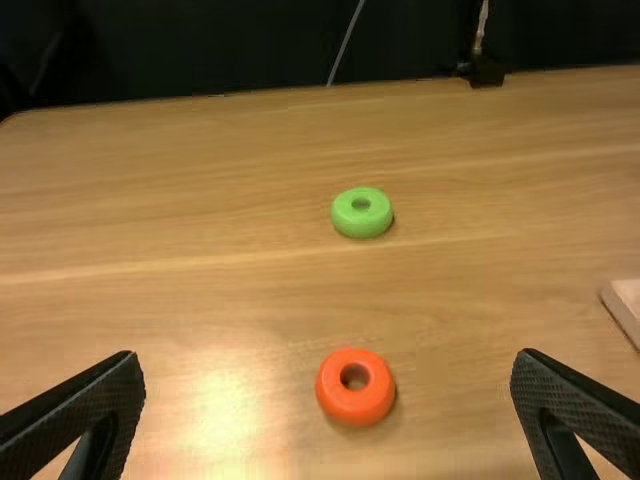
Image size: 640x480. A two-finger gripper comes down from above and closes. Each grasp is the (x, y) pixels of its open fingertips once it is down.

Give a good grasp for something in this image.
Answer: [[296, 391], [412, 397]]

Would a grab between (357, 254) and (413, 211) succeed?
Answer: No

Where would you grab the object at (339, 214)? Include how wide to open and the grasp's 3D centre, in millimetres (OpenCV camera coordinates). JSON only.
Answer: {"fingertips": [[319, 218], [404, 220]], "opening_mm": 72, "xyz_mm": [32, -16, 335]}

